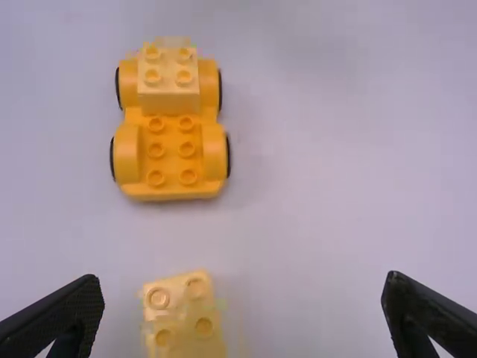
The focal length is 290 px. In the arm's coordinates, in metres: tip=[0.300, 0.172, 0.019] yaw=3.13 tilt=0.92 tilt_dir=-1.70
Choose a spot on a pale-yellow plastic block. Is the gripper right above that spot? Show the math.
Pale-yellow plastic block: pixel (168, 89)
Going straight down, the gripper lands at: (223, 303)
Offset right in the picture: about -0.034 m
Offset up in the picture: about 0.099 m
Picture right, in the arm's axes = (cos(yaw), sin(yaw)) = (cos(3.13), sin(3.13)) = (-1.000, 0.012)
Picture up, in the arm's axes = (-sin(yaw), cos(yaw)) = (-0.012, -1.000)
Move = offset right * picture right + offset up * picture up = -0.034 * (-1.000, 0.012) + 0.099 * (-0.012, -1.000) = (0.033, -0.099) m
New position = tip + move = (0.300, 0.172) + (0.033, -0.099) = (0.333, 0.073) m
Distance to move = sqrt(0.033^2 + (-0.099)^2) = 0.104 m
Lined up (within 0.02 m)? 0.104 >= 0.02, so no
